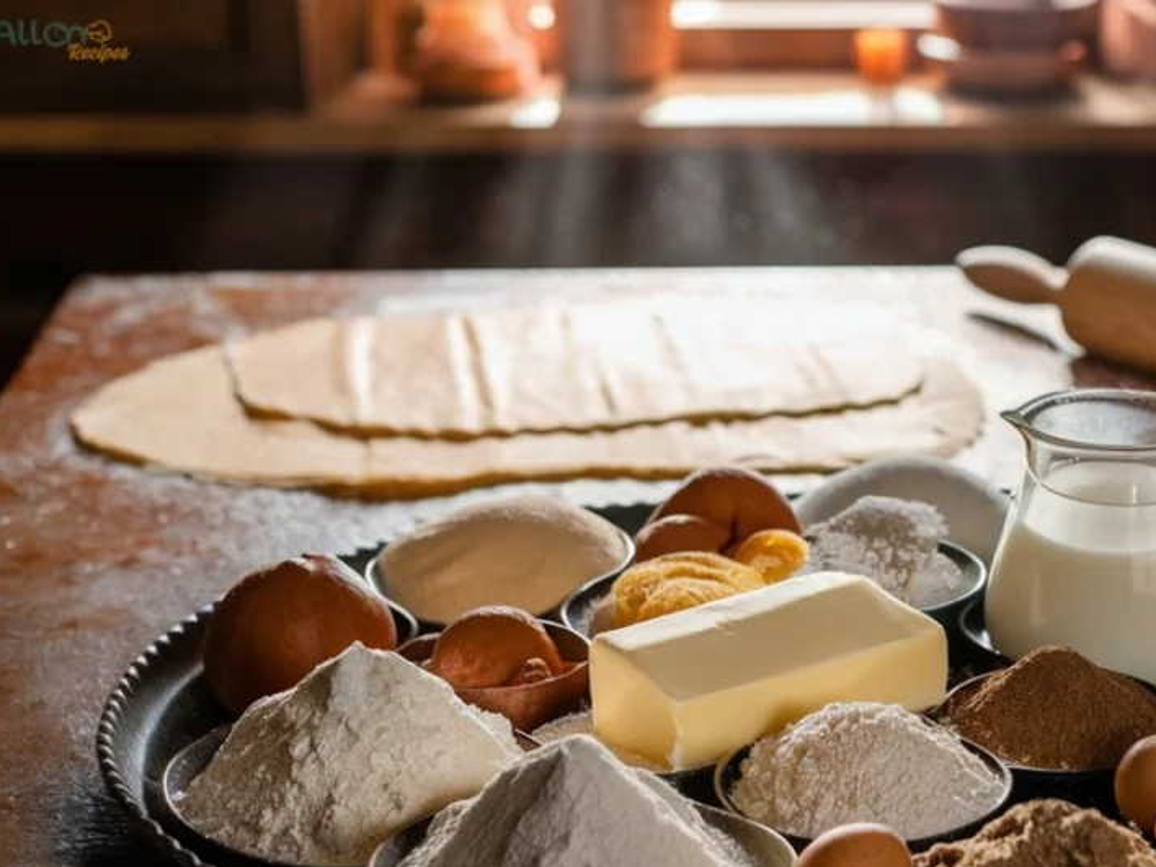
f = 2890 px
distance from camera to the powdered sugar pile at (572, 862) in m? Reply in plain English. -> The depth is 0.886 metres.
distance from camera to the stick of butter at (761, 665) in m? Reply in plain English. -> The depth is 1.005 metres.
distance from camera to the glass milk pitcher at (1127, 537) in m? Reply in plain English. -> The depth is 1.073 metres.
